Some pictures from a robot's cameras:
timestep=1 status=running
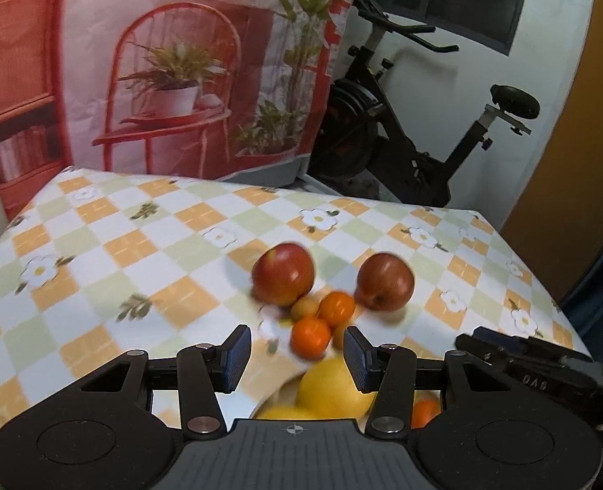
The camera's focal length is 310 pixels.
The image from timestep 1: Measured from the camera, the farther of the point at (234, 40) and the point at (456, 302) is the point at (234, 40).
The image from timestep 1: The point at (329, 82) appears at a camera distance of 128.9 cm.
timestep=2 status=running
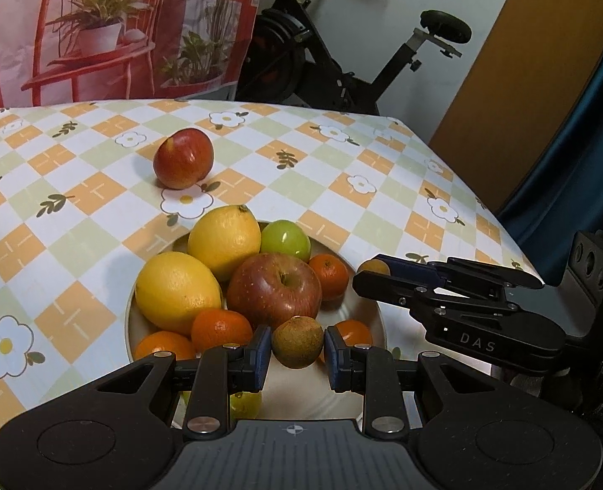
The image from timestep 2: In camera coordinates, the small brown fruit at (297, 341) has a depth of 13.4 cm.
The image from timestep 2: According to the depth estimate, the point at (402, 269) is 22.7 cm from the camera.
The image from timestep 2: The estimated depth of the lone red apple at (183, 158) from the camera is 29.1 cm.
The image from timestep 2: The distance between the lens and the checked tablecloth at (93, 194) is 28.2 cm.
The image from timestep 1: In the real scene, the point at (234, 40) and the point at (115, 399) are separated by 102.8 cm, point to point.
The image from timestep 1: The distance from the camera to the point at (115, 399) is 5.9 cm.
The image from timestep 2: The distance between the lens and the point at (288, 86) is 140.1 cm.
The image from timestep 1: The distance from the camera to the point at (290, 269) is 30.0 cm.
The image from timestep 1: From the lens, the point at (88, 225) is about 35.8 cm away.
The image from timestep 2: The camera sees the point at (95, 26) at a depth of 56.6 cm.
